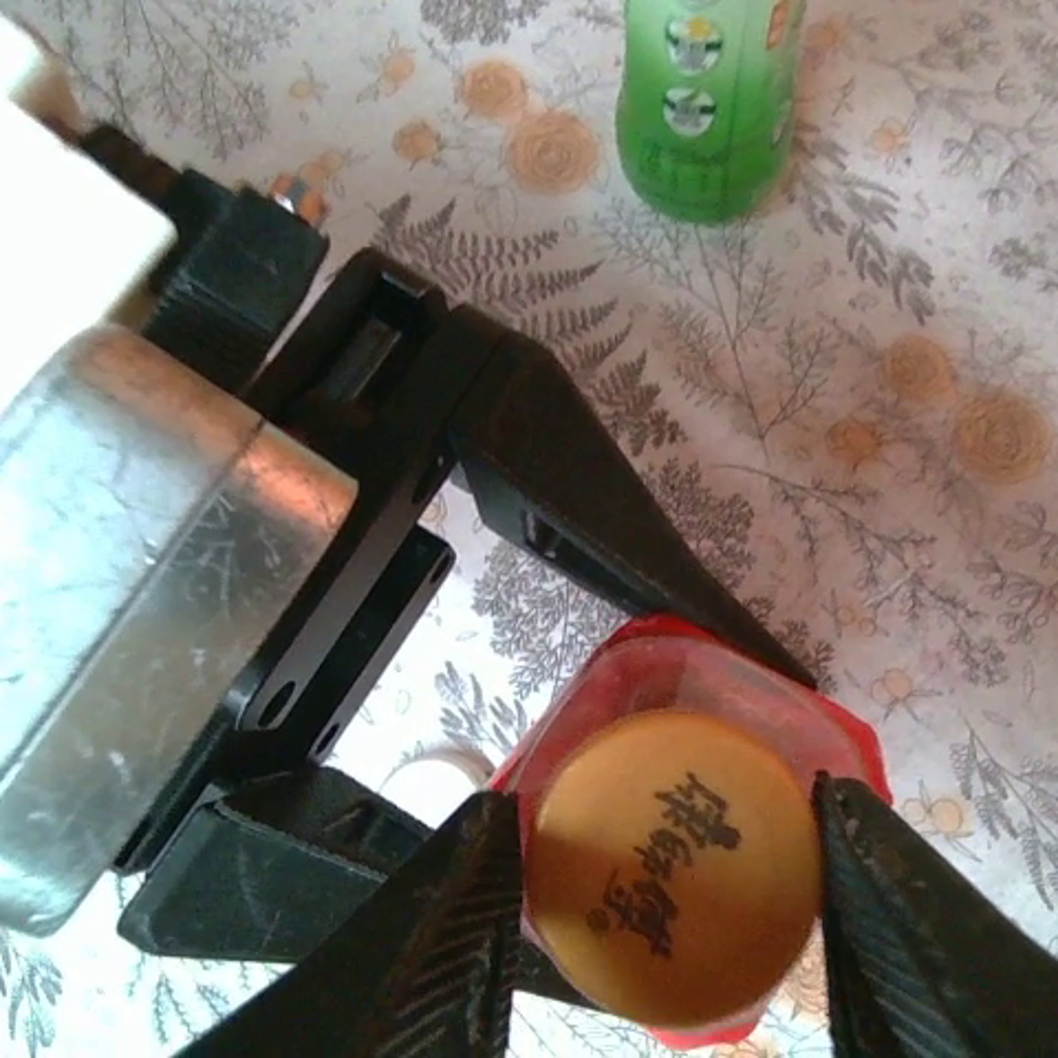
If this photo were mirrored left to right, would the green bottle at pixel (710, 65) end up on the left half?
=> Yes
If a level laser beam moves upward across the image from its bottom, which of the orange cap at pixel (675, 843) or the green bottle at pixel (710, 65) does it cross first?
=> The orange cap
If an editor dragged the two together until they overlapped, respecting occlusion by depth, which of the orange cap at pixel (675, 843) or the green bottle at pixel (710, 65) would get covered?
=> The green bottle
